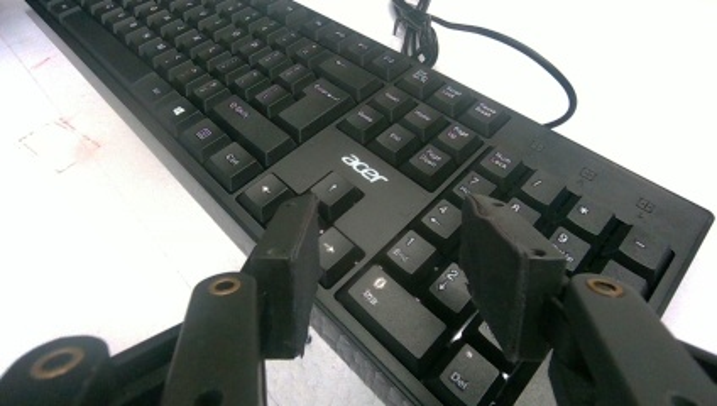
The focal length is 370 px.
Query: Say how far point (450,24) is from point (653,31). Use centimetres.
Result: 16.4 centimetres
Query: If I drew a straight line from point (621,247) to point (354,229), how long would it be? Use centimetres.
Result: 9.4 centimetres
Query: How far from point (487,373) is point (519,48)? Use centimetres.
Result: 13.3 centimetres
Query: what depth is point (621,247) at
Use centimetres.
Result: 12.6 centimetres
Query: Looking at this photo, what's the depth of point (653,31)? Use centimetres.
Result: 25.2 centimetres
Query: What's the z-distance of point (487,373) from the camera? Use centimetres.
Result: 10.6 centimetres
